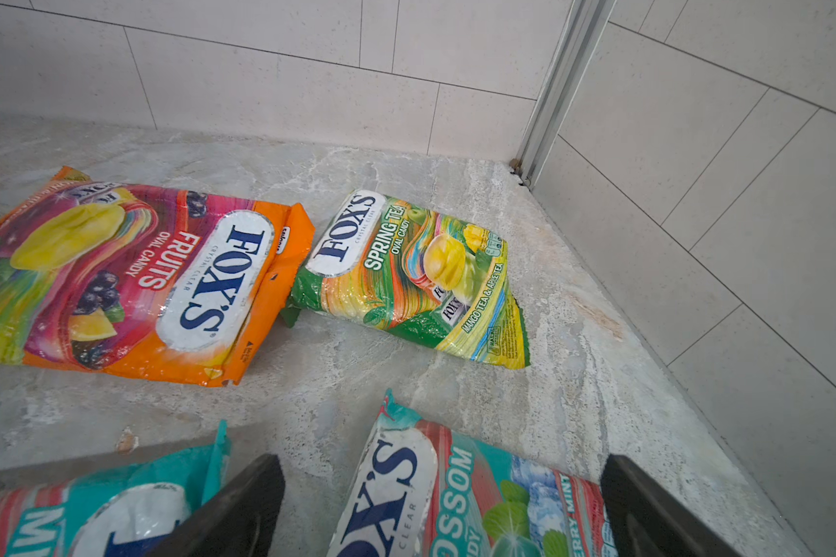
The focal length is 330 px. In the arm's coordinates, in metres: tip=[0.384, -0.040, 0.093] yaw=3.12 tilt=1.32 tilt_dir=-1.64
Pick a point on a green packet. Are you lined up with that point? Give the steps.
Green packet: pixel (404, 269)
Where the gripper would land, going straight down: (407, 532)
Error right in the picture ≈ -0.013 m
Error up in the picture ≈ 0.138 m
Picture right, in the arm's axes = (cos(yaw), sin(yaw)) = (cos(3.12), sin(3.12)) = (-1.000, 0.022)
Picture up, in the arm's axes = (-sin(yaw), cos(yaw)) = (-0.022, -1.000)
Move = error right · picture right + error up · picture up = -0.013 · (-1.000, 0.022) + 0.138 · (-0.022, -1.000) = (0.010, -0.138) m
Goal = tip + move = (0.384, -0.040) + (0.010, -0.138) = (0.394, -0.178) m
Distance to move = √(0.010² + (-0.138)²) = 0.138 m
Lined up (within 0.02 m)? 0.138 ≥ 0.02, so no
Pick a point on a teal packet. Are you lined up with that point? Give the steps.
Teal packet: pixel (109, 513)
Where the gripper would land, going straight down: (407, 532)
Error right in the picture ≈ -0.107 m
Error up in the picture ≈ 0.001 m
Picture right, in the arm's axes = (cos(yaw), sin(yaw)) = (cos(3.12), sin(3.12)) = (-1.000, 0.022)
Picture up, in the arm's axes = (-sin(yaw), cos(yaw)) = (-0.022, -1.000)
Move = error right · picture right + error up · picture up = -0.107 · (-1.000, 0.022) + 0.001 · (-0.022, -1.000) = (0.107, -0.003) m
Goal = tip + move = (0.384, -0.040) + (0.107, -0.003) = (0.491, -0.043) m
Distance to move = √(0.107² + (-0.003)²) = 0.107 m
Lined up (within 0.02 m)? 0.107 ≥ 0.02, so no
